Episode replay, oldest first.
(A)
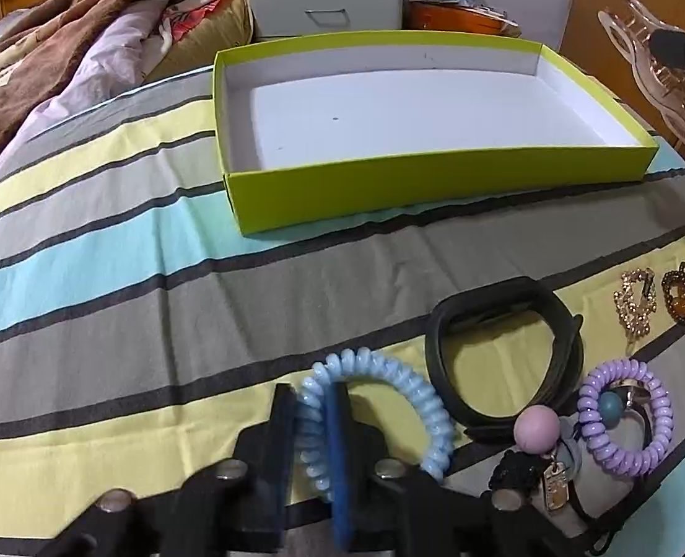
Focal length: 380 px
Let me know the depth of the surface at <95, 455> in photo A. Around 106 mm.
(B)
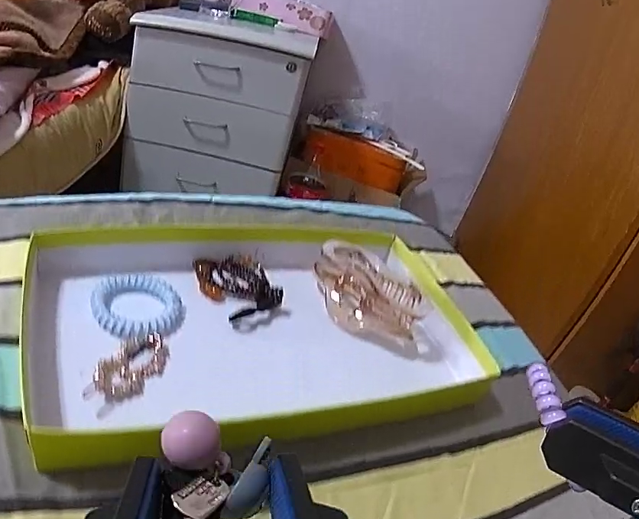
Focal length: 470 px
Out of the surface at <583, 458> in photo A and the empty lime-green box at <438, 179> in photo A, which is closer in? The surface at <583, 458> in photo A.
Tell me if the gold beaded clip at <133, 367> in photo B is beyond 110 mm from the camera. Yes.
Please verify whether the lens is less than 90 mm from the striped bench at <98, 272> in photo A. No.
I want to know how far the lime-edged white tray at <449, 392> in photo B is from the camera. Around 262 mm.
